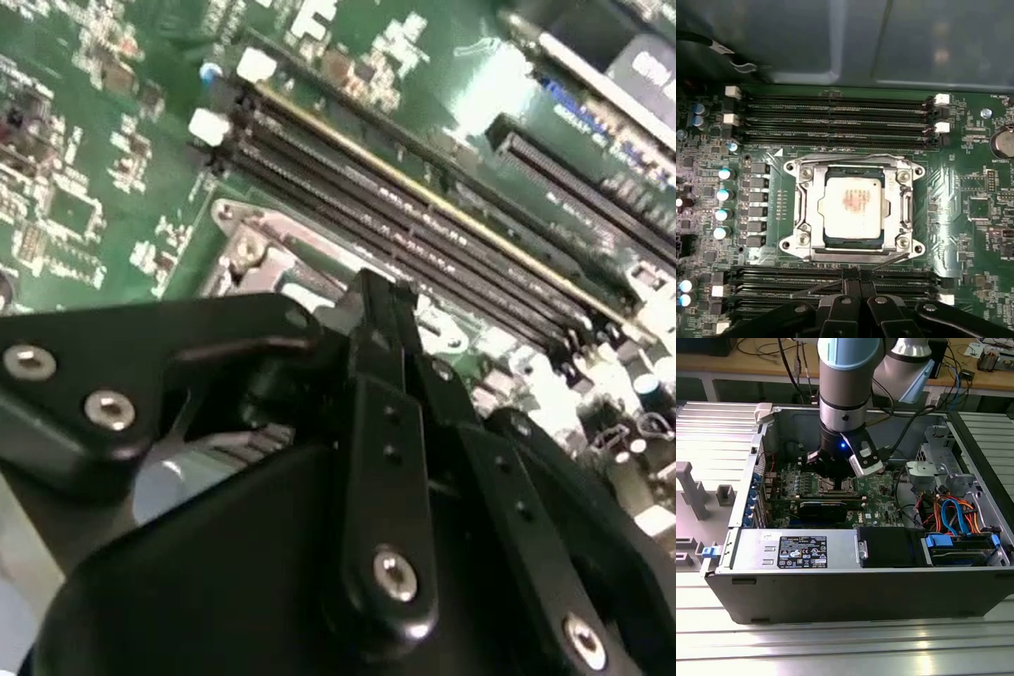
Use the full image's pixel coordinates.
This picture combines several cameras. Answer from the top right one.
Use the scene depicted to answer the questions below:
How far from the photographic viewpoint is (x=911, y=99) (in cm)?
21.1

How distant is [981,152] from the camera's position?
210 mm

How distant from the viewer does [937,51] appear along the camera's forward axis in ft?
0.543

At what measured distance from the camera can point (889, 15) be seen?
13.5 cm

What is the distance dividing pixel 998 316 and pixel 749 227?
0.186m

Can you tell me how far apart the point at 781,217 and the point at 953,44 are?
155 millimetres

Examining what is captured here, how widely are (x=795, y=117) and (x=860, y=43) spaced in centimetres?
7.3

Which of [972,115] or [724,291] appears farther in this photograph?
[972,115]

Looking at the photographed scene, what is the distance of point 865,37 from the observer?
15.4 cm

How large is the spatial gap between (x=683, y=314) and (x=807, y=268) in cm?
9.2

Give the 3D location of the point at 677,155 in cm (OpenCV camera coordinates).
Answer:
(-12.3, -1.0, 20.3)

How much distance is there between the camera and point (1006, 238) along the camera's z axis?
20.1 centimetres

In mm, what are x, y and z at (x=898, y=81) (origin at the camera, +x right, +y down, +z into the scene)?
(40, -64, 206)

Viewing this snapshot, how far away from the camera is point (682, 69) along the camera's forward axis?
0.190 m

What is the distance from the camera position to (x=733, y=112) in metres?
0.194

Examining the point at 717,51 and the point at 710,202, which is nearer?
the point at 717,51

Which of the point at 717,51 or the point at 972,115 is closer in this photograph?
the point at 717,51
